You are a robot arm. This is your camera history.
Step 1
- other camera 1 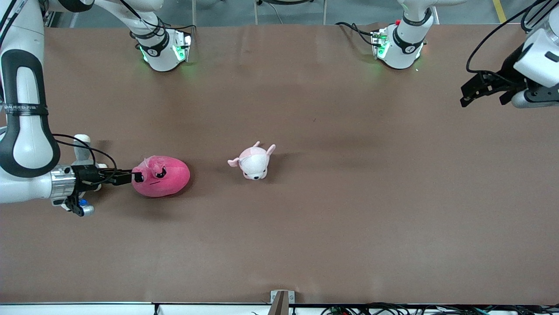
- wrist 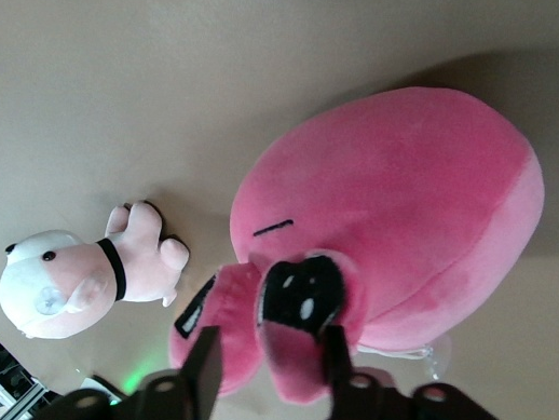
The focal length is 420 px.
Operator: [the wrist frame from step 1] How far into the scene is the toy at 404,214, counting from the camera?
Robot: around 172 mm
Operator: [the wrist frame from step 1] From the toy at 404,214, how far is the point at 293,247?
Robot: around 49 mm
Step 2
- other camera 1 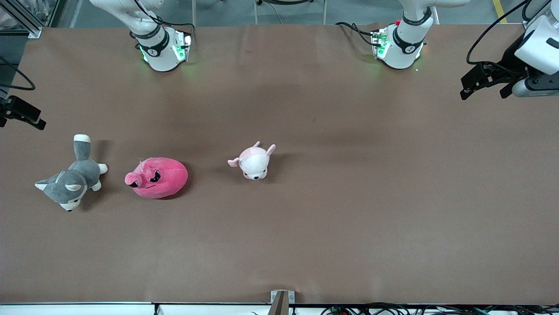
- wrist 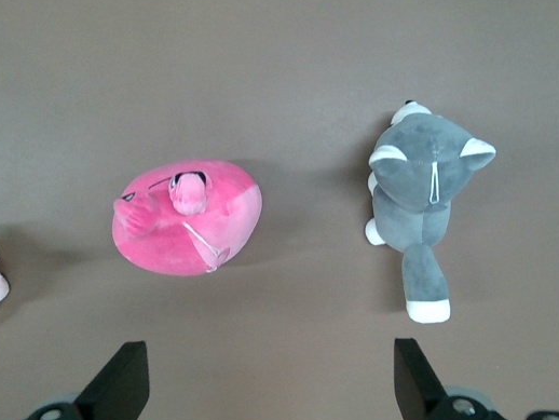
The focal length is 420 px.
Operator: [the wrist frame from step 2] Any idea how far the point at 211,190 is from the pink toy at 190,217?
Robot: around 37 mm
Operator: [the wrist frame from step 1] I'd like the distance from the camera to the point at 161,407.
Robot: around 109 mm
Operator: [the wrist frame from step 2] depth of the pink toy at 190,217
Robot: around 466 mm
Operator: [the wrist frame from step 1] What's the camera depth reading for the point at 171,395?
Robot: around 115 mm
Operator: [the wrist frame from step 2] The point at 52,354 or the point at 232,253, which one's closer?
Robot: the point at 232,253
